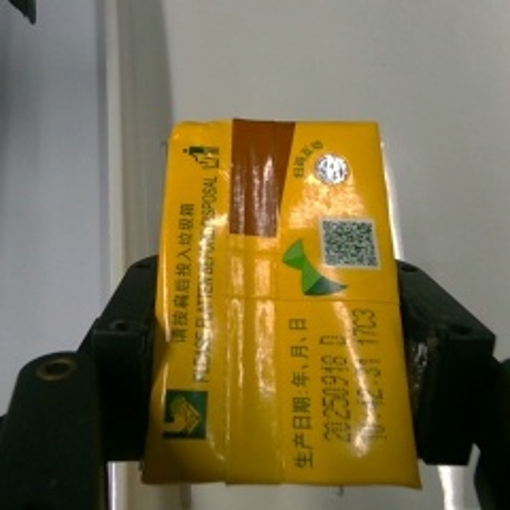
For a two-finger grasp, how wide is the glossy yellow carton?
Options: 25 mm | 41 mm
41 mm
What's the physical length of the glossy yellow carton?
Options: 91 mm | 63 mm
63 mm
